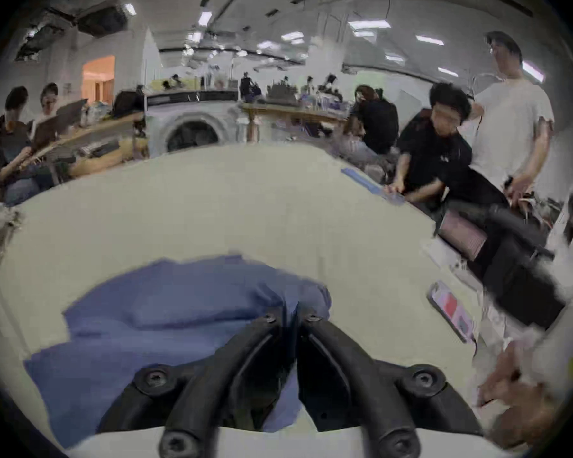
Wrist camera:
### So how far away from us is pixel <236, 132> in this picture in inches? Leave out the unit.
42.9

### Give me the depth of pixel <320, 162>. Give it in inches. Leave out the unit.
30.6

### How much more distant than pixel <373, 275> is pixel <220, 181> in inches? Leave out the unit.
7.0

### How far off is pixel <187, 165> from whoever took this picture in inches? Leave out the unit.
22.3

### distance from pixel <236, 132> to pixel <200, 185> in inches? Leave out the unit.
32.2

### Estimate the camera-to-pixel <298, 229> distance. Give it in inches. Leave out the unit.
15.6

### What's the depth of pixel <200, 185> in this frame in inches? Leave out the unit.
18.4

